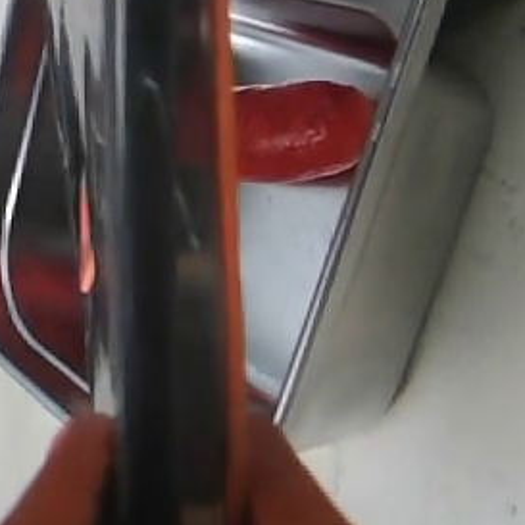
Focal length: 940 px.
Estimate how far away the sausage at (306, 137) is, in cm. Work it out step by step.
Physical size ~ 2.7 cm
Opposite edges: (305, 83), (308, 181)
Apparent size = sqrt((308 - 305)**2 + (181 - 83)**2) = 98 px
Depth = focal length * physical size / apparent size = 940 * 2.7 / 98 = 25.9 cm
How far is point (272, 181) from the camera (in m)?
0.274
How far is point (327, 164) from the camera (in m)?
0.258
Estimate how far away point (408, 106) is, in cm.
19.1
